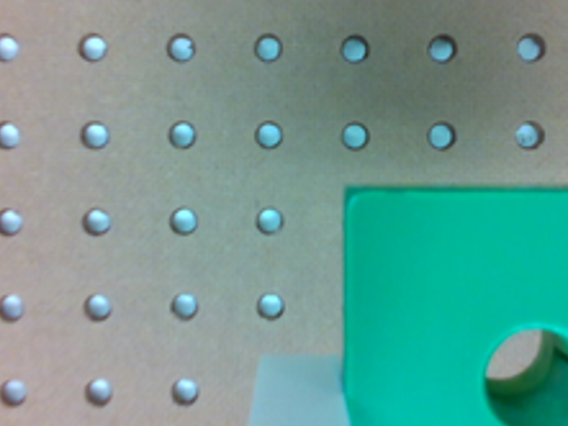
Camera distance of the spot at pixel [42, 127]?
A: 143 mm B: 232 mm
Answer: B: 232 mm
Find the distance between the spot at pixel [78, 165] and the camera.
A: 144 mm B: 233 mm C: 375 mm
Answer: B: 233 mm
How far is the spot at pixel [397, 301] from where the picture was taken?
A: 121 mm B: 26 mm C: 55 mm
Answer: A: 121 mm
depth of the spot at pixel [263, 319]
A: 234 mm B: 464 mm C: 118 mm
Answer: A: 234 mm
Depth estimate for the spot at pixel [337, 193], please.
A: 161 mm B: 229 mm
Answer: B: 229 mm
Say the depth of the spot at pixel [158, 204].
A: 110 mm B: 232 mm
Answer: B: 232 mm
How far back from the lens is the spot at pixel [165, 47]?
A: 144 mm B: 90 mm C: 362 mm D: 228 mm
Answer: D: 228 mm
